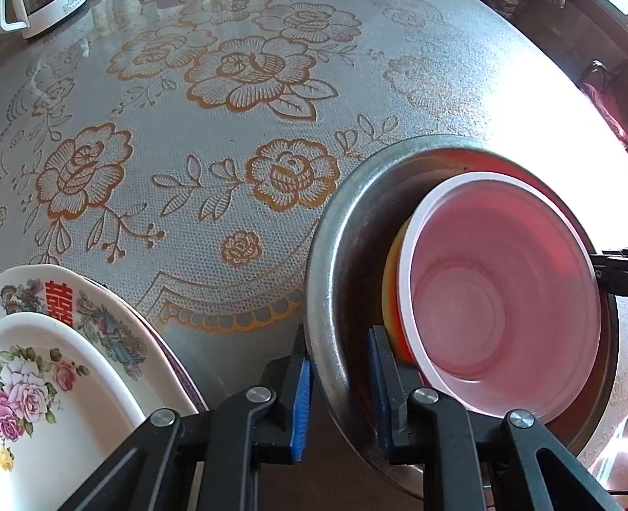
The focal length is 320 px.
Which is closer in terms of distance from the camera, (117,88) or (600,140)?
(117,88)

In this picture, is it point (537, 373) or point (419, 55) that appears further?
point (419, 55)

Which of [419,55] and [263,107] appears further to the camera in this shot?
[419,55]

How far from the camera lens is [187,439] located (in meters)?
0.068

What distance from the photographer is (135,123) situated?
7.78 inches

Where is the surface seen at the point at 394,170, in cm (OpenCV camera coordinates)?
(3.5, -3.7, 13.3)

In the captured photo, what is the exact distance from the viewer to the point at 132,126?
19.7 cm

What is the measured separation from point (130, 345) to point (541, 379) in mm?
195

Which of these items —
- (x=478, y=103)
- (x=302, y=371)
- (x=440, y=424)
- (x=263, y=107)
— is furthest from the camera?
(x=478, y=103)

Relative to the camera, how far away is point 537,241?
0.136 metres

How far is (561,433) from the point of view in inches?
4.11

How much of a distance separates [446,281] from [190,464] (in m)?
0.146

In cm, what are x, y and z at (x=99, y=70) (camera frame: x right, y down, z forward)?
(-22.3, -18.3, 22.3)

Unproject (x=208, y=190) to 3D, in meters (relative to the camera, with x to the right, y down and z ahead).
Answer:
(-0.064, -0.038, 0.181)

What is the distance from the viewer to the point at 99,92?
0.211 meters

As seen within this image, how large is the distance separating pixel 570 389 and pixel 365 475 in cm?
11.1

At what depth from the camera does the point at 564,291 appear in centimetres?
12.9

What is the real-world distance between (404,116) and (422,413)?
216 millimetres

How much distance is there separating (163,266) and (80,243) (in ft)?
0.216

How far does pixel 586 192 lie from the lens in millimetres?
222

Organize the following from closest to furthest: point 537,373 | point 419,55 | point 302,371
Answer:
point 302,371, point 537,373, point 419,55

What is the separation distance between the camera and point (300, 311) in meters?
0.160

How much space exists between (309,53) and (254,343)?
245 mm
